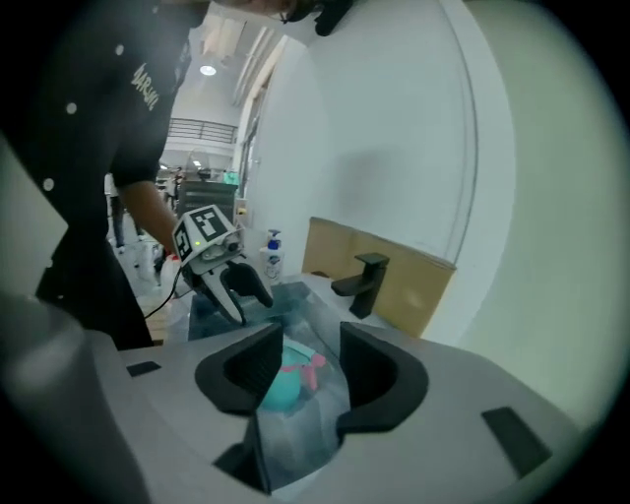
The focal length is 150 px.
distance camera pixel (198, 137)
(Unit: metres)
3.372 metres
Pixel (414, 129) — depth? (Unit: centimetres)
32.2 centimetres
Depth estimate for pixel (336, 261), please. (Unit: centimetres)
59.8 centimetres
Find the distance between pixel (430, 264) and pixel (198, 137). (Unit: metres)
6.168 metres
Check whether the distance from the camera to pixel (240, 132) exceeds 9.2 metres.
no
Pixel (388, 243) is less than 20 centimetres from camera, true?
no
